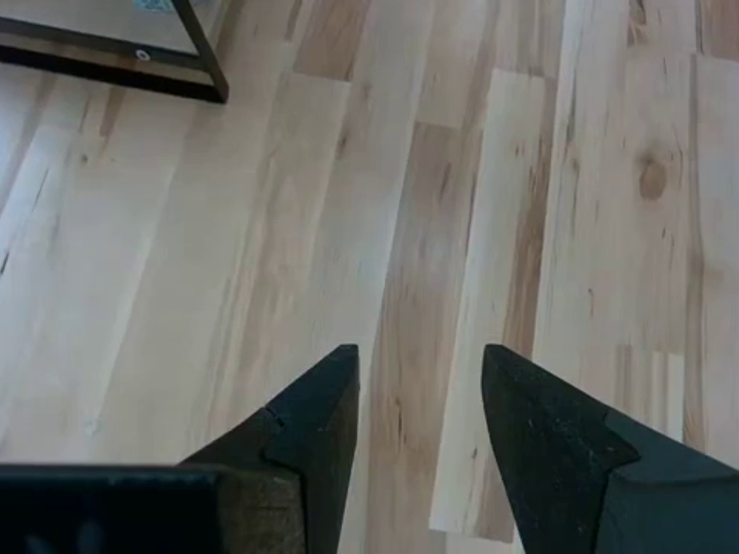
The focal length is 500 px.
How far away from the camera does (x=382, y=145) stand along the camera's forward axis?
1.002 ft

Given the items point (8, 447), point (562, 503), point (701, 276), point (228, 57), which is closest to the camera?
point (562, 503)

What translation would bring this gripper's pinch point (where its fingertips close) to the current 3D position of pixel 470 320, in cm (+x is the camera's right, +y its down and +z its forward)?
(4.4, 0.5, 17.0)

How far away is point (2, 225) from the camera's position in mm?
284

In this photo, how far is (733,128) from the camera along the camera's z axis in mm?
317

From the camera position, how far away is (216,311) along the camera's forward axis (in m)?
0.276

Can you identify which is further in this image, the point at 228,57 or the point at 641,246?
the point at 228,57

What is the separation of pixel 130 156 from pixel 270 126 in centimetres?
8.4

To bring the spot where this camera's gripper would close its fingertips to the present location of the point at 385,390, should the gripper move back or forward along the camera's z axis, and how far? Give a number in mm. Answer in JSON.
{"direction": "forward", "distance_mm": 159}

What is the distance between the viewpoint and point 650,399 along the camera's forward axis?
0.271 metres

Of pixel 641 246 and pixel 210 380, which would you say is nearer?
pixel 210 380

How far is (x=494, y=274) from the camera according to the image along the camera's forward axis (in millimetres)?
287

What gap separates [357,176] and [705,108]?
0.235 meters

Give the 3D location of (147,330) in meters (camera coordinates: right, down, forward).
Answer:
(-0.120, 0.029, 0.272)

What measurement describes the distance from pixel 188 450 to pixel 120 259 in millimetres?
112

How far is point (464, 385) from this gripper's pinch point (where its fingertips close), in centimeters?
17.0

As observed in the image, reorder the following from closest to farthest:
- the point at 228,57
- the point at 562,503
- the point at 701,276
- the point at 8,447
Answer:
the point at 562,503, the point at 8,447, the point at 701,276, the point at 228,57

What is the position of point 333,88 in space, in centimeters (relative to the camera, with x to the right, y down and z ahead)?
(-2.3, -11.8, 31.4)

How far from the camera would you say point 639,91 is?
32.2 cm

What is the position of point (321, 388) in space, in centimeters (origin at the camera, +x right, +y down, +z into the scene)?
(-0.8, 1.8, 8.1)

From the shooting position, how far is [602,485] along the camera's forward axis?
2.40 inches

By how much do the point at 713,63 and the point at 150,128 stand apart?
1.214 ft

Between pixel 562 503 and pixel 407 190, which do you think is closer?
pixel 562 503

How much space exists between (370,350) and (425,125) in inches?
5.64

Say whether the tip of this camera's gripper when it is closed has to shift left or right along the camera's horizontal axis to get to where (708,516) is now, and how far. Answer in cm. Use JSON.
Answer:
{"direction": "right", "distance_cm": 1.8}

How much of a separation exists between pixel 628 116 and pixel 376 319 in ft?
0.693

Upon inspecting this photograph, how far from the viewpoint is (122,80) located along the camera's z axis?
1.018 ft
